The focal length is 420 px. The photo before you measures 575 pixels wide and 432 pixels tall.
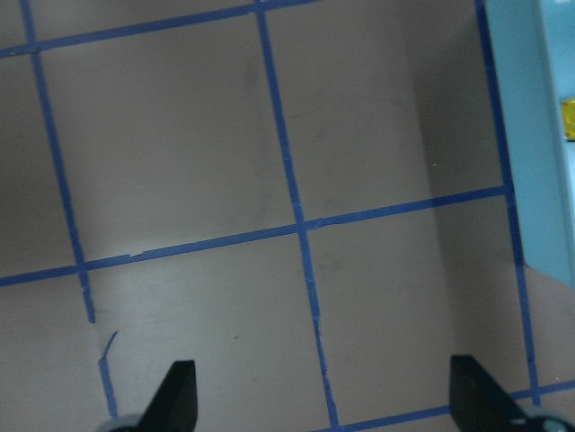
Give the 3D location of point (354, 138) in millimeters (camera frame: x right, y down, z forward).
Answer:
(72, -86, 462)

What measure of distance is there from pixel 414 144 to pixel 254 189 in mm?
184

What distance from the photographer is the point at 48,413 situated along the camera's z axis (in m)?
0.475

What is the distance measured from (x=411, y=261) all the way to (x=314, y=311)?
0.408 ft

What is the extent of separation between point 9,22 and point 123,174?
7.78 inches

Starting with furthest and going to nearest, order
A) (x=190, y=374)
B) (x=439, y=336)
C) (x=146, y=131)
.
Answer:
1. (x=439, y=336)
2. (x=146, y=131)
3. (x=190, y=374)

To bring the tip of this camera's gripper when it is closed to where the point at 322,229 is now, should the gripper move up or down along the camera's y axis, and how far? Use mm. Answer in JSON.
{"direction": "up", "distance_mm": 42}

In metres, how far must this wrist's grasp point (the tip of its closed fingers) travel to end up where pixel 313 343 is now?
0.331

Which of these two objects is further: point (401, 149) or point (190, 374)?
point (401, 149)

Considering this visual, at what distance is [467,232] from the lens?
475 mm

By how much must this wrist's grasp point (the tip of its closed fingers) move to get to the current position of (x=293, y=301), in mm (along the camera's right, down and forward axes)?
(-7, 39, 314)

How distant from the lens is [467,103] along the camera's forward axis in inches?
18.23

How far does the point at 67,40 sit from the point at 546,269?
559 millimetres

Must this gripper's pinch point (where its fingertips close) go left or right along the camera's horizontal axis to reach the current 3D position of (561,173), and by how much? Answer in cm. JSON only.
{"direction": "right", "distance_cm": 23.3}

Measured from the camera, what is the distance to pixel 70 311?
18.37 inches

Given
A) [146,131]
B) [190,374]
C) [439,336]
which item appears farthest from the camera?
[439,336]

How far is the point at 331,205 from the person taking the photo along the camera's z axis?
18.38 inches

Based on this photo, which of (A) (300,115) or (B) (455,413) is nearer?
(B) (455,413)

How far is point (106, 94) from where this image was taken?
0.448 meters

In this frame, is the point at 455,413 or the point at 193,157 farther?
the point at 193,157

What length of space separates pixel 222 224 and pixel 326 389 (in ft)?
0.739

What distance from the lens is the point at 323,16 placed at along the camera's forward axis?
17.69 inches

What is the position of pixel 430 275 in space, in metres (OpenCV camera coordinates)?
(0.161, 0.068, 0.477)

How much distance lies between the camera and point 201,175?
459 millimetres

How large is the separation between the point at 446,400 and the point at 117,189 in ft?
1.470

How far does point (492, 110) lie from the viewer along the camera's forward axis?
1.524ft

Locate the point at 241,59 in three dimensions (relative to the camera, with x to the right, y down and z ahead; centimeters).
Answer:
(-5.2, -16.8, 45.0)
